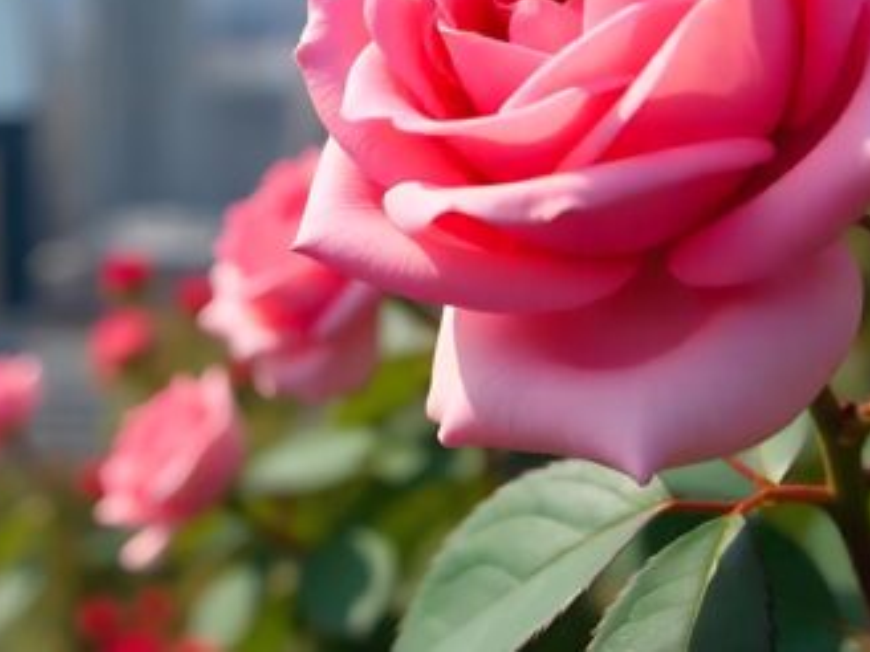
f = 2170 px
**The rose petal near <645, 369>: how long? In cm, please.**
around 5.7 centimetres

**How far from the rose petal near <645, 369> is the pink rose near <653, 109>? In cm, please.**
around 3.4 centimetres

